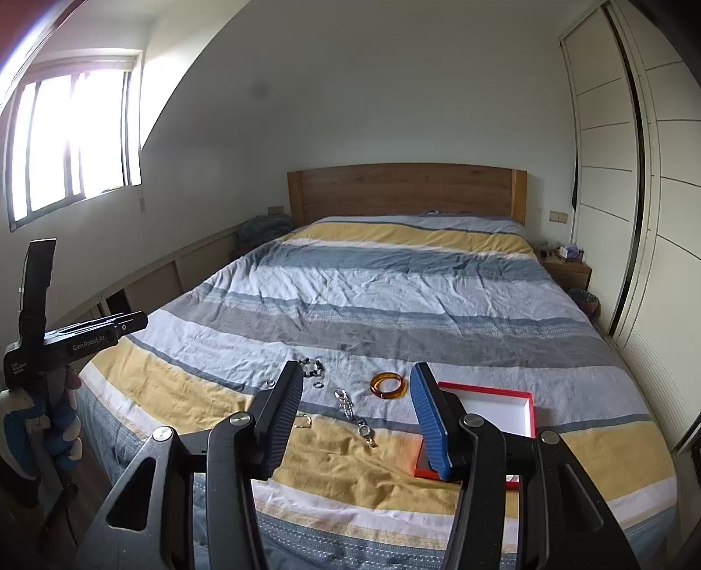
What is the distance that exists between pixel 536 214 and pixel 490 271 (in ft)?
3.490

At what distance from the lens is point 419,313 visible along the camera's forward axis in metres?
0.840

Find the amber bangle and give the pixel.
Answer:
(388, 386)

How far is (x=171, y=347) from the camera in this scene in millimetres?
695

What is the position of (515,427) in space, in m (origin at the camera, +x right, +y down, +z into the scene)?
(0.307, 0.250, 0.416)

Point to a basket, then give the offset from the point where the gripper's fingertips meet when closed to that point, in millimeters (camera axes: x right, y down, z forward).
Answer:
(585, 303), offset (1494, -8, 1171)

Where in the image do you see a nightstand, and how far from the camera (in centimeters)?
(568, 268), 142.7 centimeters

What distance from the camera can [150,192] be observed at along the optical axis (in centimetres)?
123.2

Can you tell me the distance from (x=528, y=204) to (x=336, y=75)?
5.932 ft

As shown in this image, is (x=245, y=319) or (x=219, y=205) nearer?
(x=245, y=319)

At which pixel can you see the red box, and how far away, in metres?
(486, 393), 0.482 metres

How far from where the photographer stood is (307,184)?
202.0cm

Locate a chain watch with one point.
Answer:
(365, 432)

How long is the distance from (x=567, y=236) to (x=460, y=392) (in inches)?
78.82

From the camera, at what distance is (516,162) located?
1.554 m

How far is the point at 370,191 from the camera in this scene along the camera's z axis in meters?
1.916

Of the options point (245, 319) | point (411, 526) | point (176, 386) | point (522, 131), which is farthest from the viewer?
point (522, 131)

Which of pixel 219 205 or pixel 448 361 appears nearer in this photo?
pixel 448 361

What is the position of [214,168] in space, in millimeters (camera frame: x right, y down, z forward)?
(-1110, -1013, 1708)

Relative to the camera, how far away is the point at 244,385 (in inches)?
22.77

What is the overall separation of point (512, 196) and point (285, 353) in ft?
6.050

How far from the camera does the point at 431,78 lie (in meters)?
1.453
